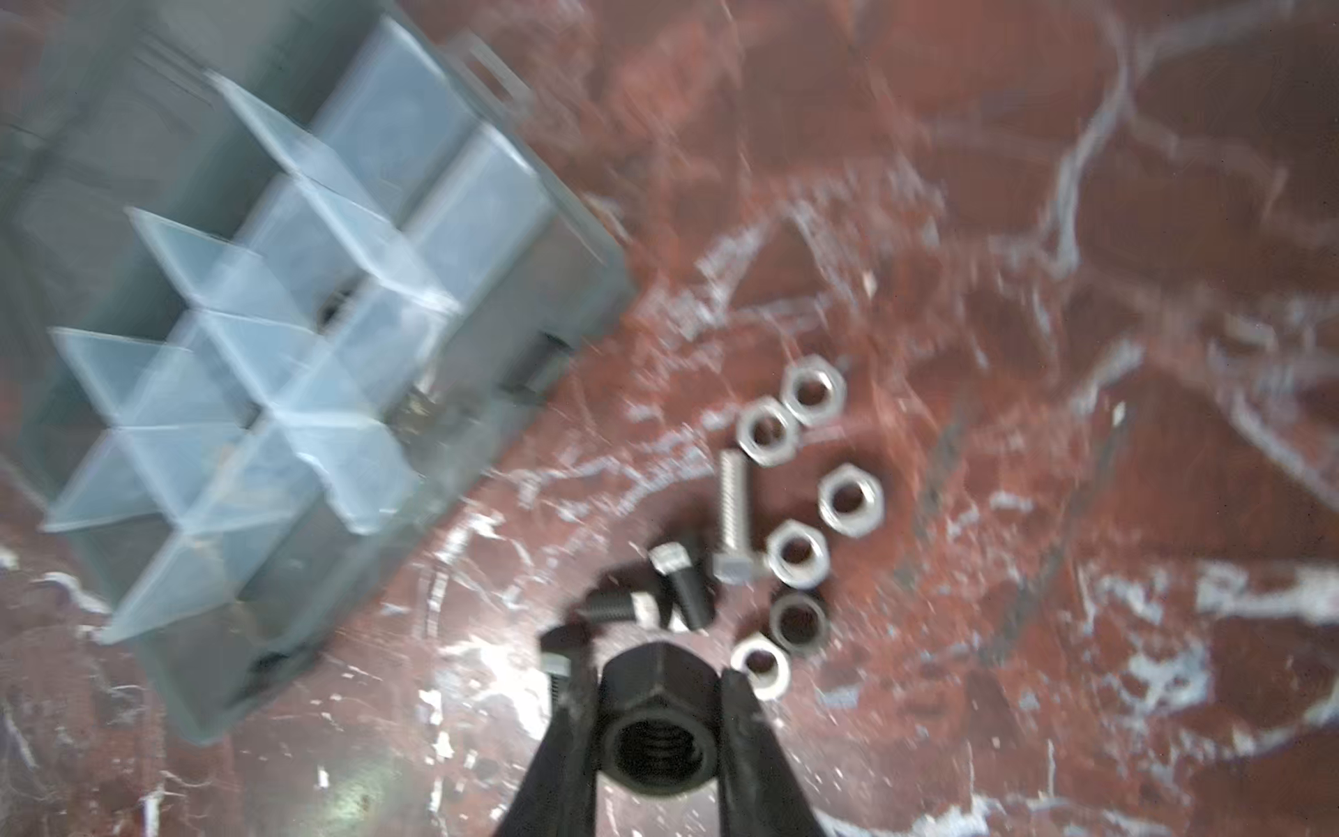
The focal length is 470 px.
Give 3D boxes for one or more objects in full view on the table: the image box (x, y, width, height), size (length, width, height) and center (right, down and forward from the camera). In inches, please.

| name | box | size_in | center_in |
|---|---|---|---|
| silver bolt | [712, 448, 48, 137] | [1.9, 0.7, 0.9] | [1.1, 1.5, 8.0] |
| black bolt | [650, 541, 66, 90] | [1.5, 0.6, 1.0] | [0.3, 2.6, 8.1] |

